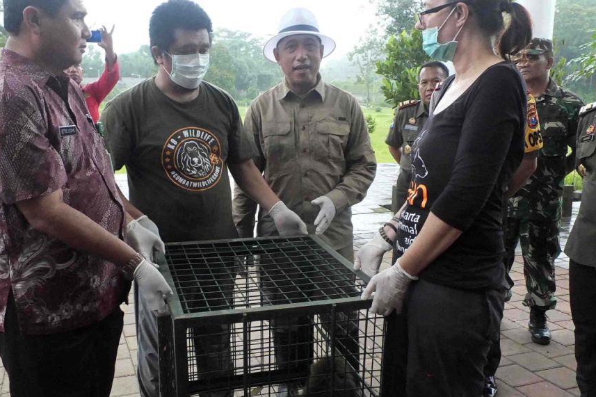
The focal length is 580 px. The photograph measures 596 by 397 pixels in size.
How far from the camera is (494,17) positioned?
1569mm

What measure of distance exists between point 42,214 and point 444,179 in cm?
103

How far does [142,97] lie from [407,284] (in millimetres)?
1291

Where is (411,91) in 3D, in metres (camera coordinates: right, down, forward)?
(1.25, -1.18, 6.51)

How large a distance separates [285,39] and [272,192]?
0.74m

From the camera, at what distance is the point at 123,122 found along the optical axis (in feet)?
7.13

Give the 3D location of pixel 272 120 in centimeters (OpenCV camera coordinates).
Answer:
(-12, -37, 275)

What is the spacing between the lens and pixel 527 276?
351 centimetres

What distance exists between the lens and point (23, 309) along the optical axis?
4.83ft

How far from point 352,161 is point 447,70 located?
4.52 ft

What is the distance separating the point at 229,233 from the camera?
2.40m

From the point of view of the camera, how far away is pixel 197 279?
1786 millimetres

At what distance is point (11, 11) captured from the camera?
1452 millimetres

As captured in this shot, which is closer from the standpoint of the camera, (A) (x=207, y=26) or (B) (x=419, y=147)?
(B) (x=419, y=147)

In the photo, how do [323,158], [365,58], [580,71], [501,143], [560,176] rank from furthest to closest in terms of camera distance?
[365,58] → [580,71] → [560,176] → [323,158] → [501,143]

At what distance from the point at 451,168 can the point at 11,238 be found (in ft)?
3.79

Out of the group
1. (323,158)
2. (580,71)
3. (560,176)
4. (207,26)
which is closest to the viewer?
(207,26)

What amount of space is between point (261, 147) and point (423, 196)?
4.29 ft

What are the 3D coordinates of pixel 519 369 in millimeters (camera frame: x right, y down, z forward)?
(1169, 904, 3065)

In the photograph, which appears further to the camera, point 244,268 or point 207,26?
point 207,26

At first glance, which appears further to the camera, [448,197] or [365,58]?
[365,58]

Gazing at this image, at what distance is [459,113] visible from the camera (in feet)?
4.93

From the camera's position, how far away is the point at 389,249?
191 cm
